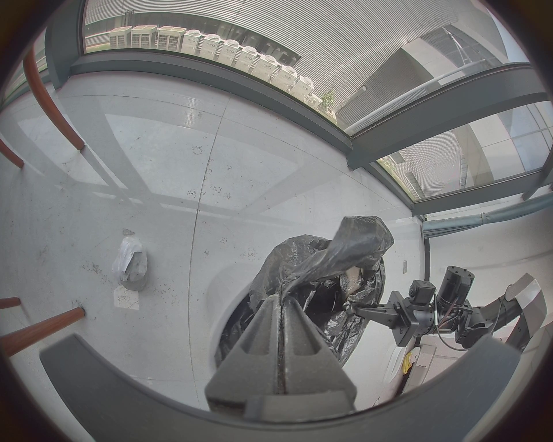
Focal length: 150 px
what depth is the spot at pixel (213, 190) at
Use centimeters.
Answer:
36.7 centimeters
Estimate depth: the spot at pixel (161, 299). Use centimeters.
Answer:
26.4 centimeters
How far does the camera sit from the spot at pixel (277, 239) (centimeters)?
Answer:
44.5 centimeters
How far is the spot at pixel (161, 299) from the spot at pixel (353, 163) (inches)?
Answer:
37.0 inches
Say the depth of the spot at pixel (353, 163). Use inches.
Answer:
28.0 inches
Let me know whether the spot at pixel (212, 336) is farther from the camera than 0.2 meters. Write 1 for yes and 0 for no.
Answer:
1
